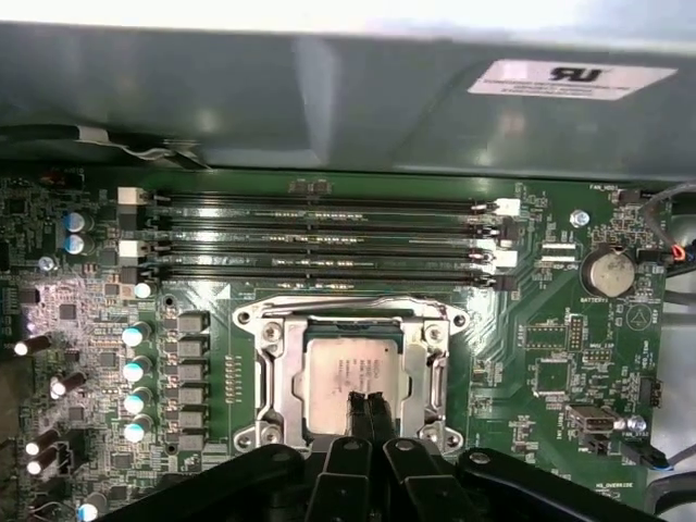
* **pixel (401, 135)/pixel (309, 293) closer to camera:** pixel (401, 135)
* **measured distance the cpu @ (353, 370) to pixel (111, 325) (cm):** 10.7
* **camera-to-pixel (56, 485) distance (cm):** 18.5
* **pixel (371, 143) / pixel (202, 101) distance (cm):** 5.1
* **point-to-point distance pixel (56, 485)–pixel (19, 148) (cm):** 14.1
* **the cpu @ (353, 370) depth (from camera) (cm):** 18.5
